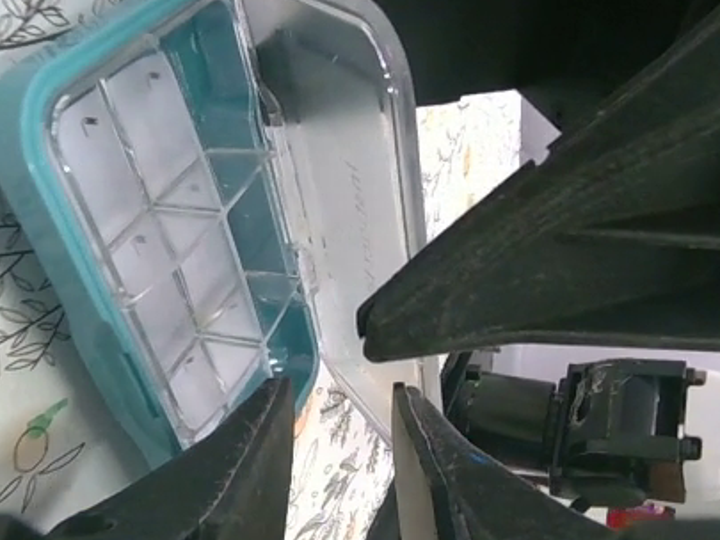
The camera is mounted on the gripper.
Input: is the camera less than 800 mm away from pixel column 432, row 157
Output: yes
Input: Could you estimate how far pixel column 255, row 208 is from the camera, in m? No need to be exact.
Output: around 0.17 m
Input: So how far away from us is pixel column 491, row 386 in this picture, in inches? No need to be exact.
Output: around 18 in
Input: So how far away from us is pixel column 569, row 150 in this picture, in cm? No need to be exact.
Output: around 10 cm
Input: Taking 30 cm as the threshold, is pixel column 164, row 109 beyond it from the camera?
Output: no
